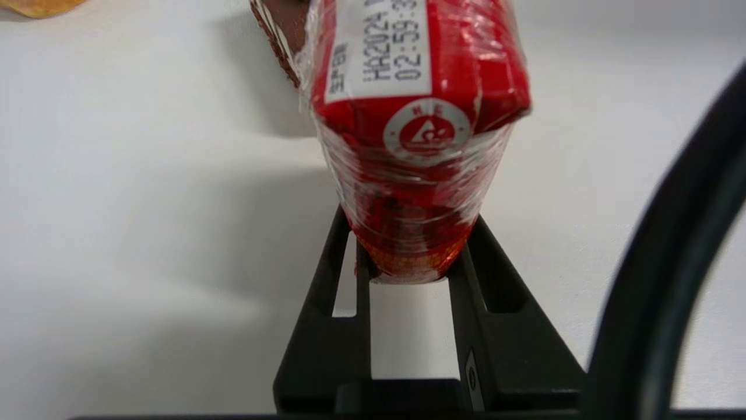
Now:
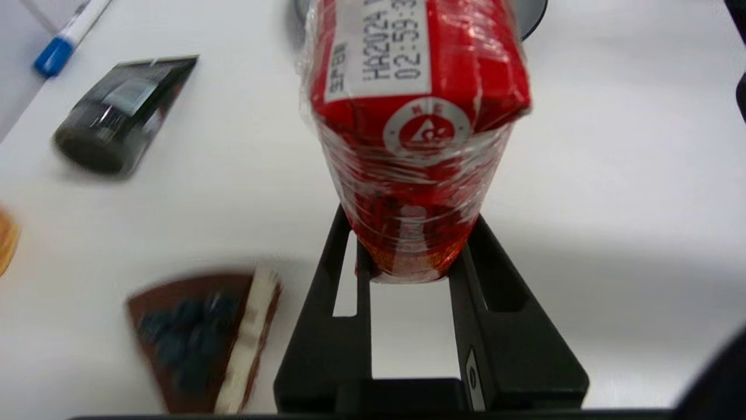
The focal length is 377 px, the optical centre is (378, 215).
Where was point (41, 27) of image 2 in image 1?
out of view
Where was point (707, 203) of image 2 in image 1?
out of view
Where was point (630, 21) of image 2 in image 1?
out of view
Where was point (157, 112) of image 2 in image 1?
out of view
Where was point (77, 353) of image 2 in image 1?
[180, 55]
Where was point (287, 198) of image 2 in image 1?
out of view
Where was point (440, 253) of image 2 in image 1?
on the gripper
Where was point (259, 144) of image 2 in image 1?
out of view
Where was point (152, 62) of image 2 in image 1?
out of view
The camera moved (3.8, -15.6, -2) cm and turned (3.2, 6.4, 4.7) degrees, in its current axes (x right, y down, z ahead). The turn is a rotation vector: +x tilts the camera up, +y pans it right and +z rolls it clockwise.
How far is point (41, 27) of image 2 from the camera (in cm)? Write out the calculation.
Match in image 1: out of view, so can't triangulate
Depth ≈ 35.8 cm
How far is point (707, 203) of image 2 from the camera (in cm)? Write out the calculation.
Match in image 1: out of view, so can't triangulate
Depth ≈ 24.9 cm
